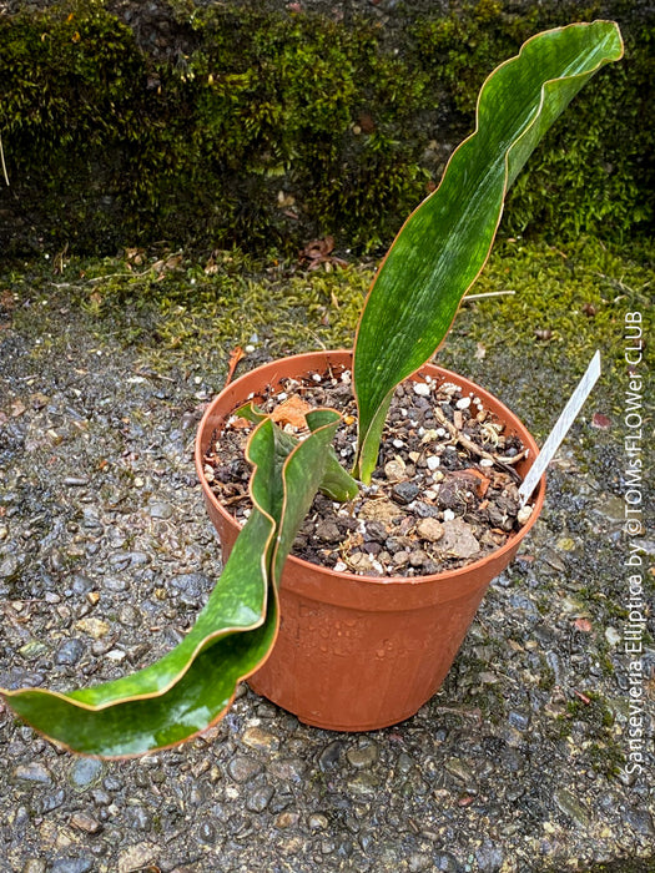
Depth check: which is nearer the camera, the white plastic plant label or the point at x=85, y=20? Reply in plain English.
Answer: I'd say the white plastic plant label.
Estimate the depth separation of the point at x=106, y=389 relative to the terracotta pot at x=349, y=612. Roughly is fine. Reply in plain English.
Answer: 17 cm.
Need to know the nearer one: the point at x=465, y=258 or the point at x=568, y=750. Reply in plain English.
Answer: The point at x=465, y=258 is closer to the camera.
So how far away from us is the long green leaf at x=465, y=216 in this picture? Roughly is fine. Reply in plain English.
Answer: Maybe 37 cm.
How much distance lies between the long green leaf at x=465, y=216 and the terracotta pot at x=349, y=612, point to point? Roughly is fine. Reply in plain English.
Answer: Around 13 cm, point to point.
